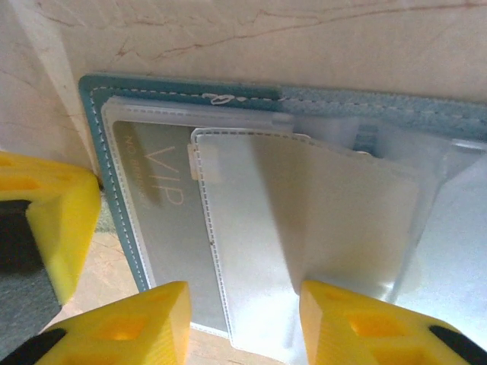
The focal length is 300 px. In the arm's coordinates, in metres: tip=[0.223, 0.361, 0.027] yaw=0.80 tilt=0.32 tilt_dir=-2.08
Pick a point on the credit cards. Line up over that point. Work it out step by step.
Credit cards: pixel (163, 220)
Where the gripper would land: (251, 279)
Error right in the image ~ -0.029 m
Error up in the image ~ 0.019 m
Image right, in the arm's axes = (cos(yaw), sin(yaw)) = (cos(0.80), sin(0.80)) = (0.697, 0.717)
Image up, in the arm's axes = (-sin(yaw), cos(yaw)) = (-0.717, 0.697)
Move = error right * image right + error up * image up = -0.029 * (0.697, 0.717) + 0.019 * (-0.717, 0.697) = (-0.034, -0.008) m
New position = tip + move = (0.223, 0.361) + (-0.034, -0.008) = (0.189, 0.353) m
Length of the move = sqrt((-0.034)**2 + (-0.008)**2) = 0.035 m
Lined up before moving (within 0.02 m)? 0.035 >= 0.02, so no
